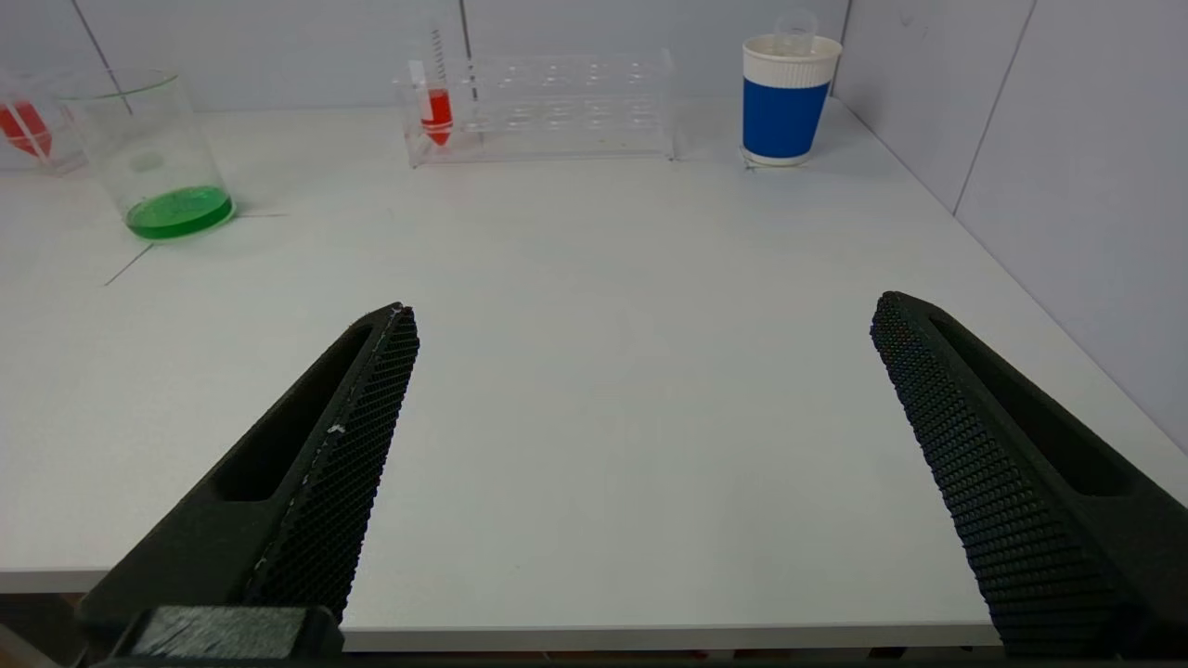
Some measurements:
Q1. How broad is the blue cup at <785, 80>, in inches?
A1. 2.5 inches

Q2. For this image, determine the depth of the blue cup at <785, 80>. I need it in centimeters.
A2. 46.7 centimeters

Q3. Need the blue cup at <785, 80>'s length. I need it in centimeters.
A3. 8.9 centimeters

